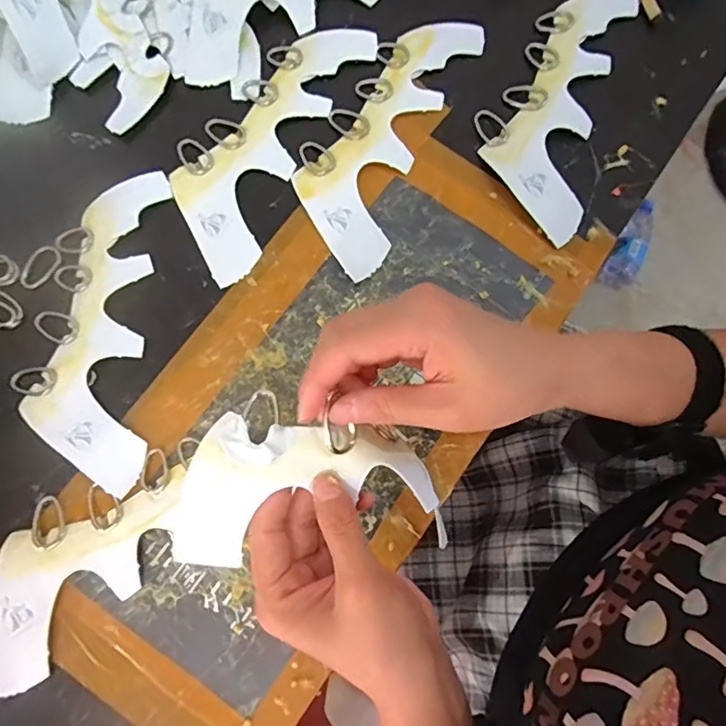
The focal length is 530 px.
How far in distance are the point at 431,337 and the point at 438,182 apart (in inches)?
8.36

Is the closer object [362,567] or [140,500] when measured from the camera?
[362,567]

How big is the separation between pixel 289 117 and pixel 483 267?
188 mm

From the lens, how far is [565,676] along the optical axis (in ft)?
0.816

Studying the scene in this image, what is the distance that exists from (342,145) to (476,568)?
35.1 centimetres

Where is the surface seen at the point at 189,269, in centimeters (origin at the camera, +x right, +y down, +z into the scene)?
(-12.3, -6.6, 39.8)

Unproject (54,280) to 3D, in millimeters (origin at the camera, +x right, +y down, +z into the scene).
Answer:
(-217, -58, 401)

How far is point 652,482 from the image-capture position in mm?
398

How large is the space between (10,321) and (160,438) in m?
0.138

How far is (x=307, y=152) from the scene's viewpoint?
412mm

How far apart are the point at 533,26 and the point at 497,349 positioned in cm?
33.6

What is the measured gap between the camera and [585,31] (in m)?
0.420

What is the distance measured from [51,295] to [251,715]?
1.028ft

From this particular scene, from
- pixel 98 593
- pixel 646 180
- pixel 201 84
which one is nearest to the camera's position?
pixel 98 593

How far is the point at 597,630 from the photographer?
0.253 m

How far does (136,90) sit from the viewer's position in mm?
432

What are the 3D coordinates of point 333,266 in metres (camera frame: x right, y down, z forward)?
(-0.020, -0.069, 0.390)

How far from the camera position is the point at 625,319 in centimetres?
114.4

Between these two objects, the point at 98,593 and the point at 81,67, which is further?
the point at 81,67

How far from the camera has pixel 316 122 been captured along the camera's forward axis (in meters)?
0.418

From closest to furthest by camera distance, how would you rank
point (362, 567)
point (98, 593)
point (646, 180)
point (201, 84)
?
1. point (362, 567)
2. point (98, 593)
3. point (646, 180)
4. point (201, 84)

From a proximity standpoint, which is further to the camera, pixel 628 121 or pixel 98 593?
pixel 628 121

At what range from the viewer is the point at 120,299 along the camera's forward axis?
1.290ft
